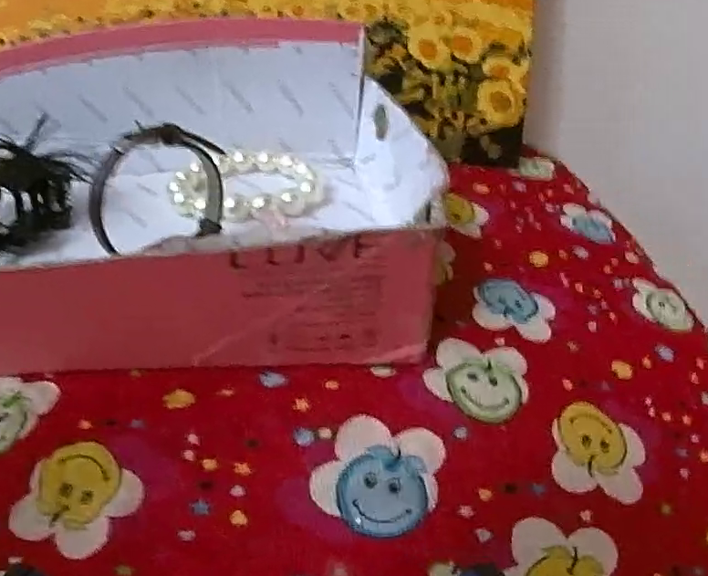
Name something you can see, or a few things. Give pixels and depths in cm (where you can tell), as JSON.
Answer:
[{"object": "red smiley cloth", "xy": [250, 515], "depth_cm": 13.6}, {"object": "pink box", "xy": [104, 321], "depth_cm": 15.9}, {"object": "wristwatch", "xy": [159, 184], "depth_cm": 28.7}, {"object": "pearl bracelet", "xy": [250, 184]}]

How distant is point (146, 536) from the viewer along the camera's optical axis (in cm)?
12.6

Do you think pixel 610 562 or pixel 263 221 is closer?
pixel 610 562

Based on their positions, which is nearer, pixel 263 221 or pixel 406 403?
pixel 406 403

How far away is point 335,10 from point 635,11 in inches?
8.94

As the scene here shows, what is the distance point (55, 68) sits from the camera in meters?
0.25

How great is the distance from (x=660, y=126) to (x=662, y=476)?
332 millimetres

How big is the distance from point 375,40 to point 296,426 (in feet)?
0.79

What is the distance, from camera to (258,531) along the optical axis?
0.13 m

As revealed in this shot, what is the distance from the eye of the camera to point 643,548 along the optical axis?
0.447 feet

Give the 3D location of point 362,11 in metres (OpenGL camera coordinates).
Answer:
(0.012, 0.162, -0.299)

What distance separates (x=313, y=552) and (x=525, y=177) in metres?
0.28

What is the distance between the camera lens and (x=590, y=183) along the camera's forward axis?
0.41m

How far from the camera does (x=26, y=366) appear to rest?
16.6cm

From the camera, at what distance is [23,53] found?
0.796 feet

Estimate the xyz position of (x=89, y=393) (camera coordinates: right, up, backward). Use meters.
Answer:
(-0.085, -0.032, -0.164)

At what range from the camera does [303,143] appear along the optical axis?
0.31 meters

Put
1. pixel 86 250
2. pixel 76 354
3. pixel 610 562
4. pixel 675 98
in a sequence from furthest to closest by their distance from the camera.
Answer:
1. pixel 675 98
2. pixel 86 250
3. pixel 76 354
4. pixel 610 562
